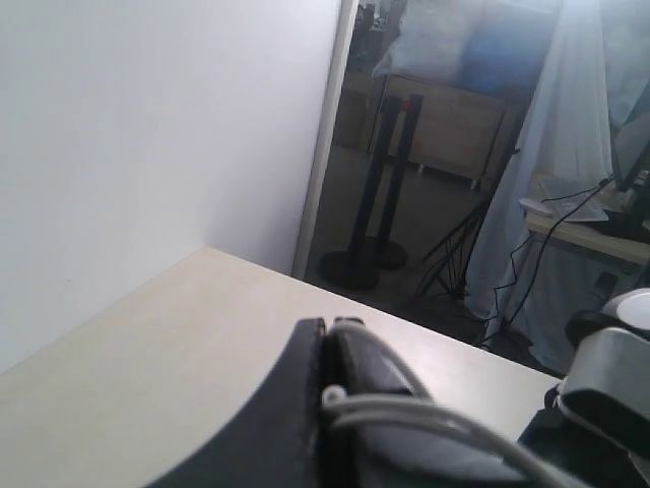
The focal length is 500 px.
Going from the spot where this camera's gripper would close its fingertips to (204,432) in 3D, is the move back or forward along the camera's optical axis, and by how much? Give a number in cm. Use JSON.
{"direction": "forward", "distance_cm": 47.0}

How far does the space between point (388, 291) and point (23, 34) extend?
210.4 centimetres

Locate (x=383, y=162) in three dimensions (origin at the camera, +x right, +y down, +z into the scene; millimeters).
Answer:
(275, -270, 2285)

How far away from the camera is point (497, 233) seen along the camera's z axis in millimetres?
2226

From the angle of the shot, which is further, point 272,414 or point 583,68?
point 583,68

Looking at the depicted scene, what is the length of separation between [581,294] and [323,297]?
1422 mm

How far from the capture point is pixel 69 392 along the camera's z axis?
1.985 feet

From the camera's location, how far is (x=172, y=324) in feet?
2.471

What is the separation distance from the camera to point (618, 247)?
1.486 metres

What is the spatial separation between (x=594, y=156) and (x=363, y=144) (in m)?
2.123

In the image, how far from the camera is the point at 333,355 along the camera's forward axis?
10.2 centimetres

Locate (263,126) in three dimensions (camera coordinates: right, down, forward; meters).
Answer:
(-0.127, -0.200, 1.059)

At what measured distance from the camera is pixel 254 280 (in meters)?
0.908

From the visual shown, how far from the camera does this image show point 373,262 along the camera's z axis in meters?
2.640

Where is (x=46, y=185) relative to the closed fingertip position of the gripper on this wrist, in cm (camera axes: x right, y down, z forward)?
(-32.0, -7.3, 46.0)

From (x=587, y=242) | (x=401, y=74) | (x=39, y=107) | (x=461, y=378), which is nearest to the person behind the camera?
(x=39, y=107)

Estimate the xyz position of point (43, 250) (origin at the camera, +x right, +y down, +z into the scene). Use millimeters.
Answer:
(-337, 35, 608)

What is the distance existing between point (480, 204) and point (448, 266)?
38.4cm

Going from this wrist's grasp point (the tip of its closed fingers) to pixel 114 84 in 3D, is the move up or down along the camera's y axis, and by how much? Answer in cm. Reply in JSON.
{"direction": "up", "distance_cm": 20.2}

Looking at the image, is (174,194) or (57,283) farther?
(174,194)

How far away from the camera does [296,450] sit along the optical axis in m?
0.066

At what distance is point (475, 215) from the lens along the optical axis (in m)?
2.403

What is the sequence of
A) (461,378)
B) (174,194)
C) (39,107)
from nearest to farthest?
(39,107), (461,378), (174,194)

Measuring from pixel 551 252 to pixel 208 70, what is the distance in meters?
1.591

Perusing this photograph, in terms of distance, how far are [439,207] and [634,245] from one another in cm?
211.8

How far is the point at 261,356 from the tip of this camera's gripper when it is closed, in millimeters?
636

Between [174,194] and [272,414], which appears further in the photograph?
[174,194]
